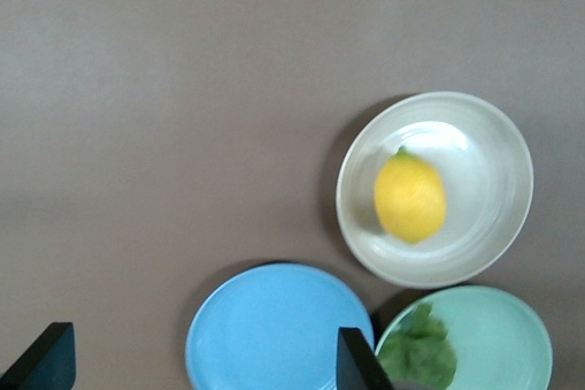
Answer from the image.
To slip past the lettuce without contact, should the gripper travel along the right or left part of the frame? left
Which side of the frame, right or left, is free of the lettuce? left
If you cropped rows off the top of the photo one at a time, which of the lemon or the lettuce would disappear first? the lemon
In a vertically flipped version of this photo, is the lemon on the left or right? right
